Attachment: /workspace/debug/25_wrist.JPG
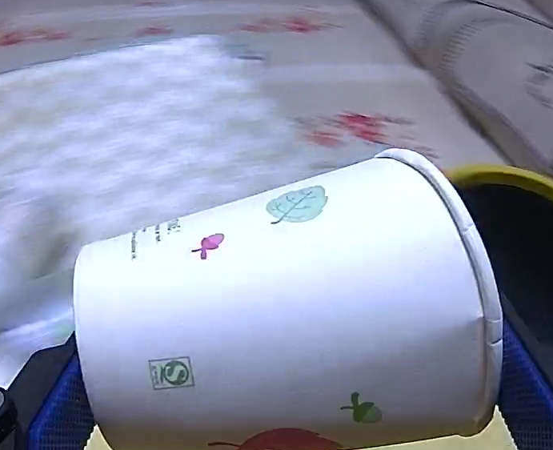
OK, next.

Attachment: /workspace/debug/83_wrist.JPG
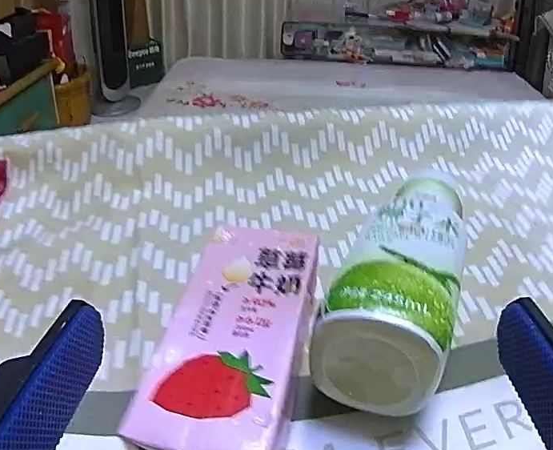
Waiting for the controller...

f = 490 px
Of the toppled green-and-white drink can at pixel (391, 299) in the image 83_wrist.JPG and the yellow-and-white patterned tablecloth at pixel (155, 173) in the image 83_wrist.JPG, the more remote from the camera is the yellow-and-white patterned tablecloth.
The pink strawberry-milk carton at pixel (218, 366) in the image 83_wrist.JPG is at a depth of 165 millimeters.
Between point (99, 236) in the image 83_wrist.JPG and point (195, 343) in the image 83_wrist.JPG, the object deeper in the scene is point (99, 236) in the image 83_wrist.JPG.
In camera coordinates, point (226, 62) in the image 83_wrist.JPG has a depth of 2411 millimeters.
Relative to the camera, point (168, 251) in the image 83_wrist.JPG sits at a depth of 277 millimeters.
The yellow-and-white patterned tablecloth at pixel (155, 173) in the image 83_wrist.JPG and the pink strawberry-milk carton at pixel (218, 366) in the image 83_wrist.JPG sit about 197 millimeters from each other.
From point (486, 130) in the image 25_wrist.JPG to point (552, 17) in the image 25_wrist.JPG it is 751 millimeters.
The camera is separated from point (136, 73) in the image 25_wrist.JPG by 398 millimeters.
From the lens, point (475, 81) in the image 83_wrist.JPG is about 2185 millimeters away.
